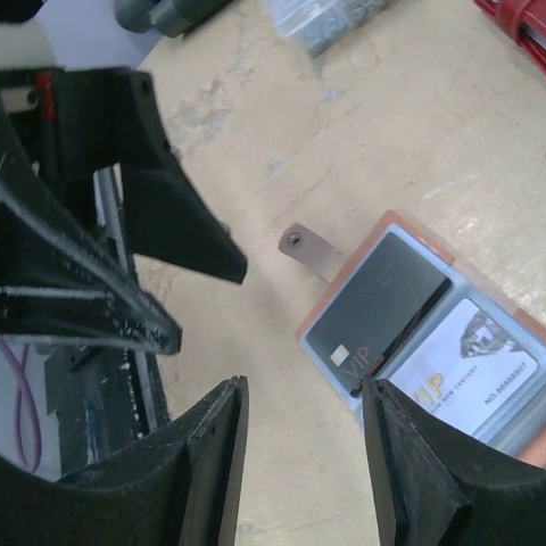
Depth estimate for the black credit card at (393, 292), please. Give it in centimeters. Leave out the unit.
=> 28.1
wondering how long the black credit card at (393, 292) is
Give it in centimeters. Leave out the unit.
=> 8.5
